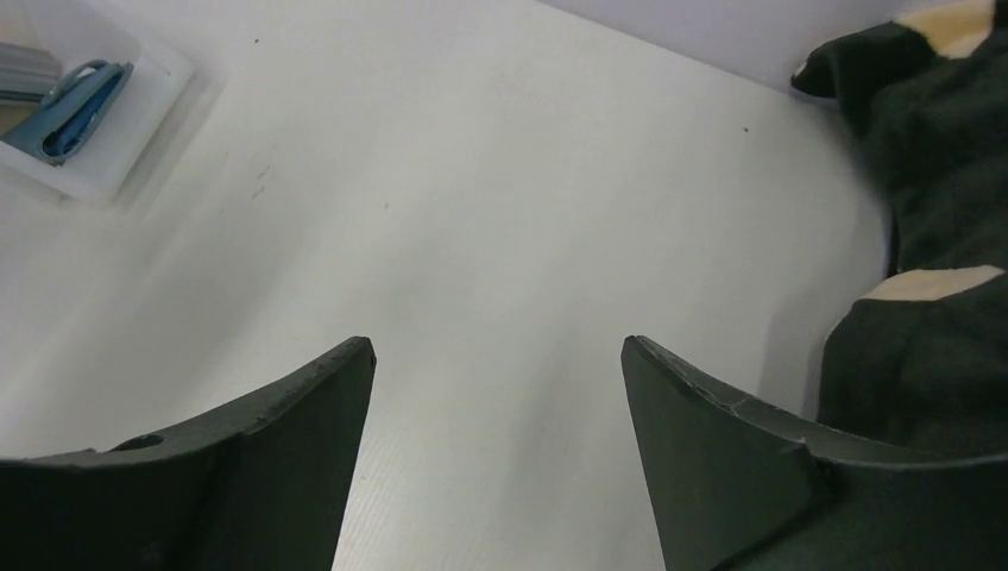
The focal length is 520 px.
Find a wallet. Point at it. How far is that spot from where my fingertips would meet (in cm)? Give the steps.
Where the fingertips would meet: pixel (495, 345), depth ≈ 15.0 cm
Wallet: pixel (54, 131), depth ≈ 30.2 cm
Ahead = object depth - fingertip depth = 30.2 - 15.0 = 15.2 cm
Right of the fingertips ≈ -26.4 cm
Down from the fingertips ≈ -10.9 cm
Straight-line distance = √(ahead² + right² + down²) = √(15.2² + (-26.4)² + (-10.9)²) = 32.4 cm
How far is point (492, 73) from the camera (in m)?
0.40
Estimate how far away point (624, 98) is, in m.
0.39
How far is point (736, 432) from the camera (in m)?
0.08
